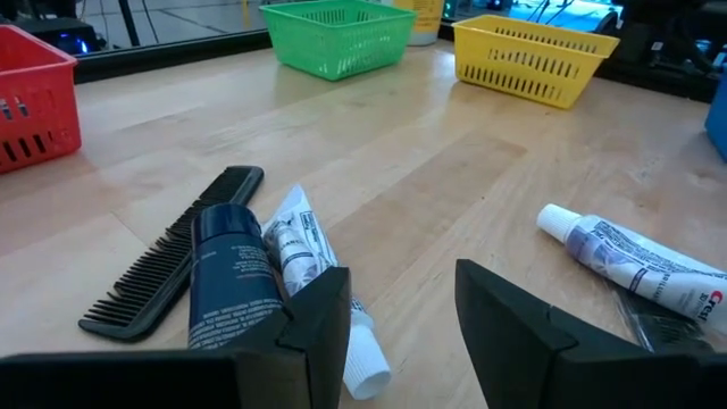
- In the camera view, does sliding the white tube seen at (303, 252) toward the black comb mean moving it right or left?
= left
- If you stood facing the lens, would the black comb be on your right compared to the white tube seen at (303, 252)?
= yes
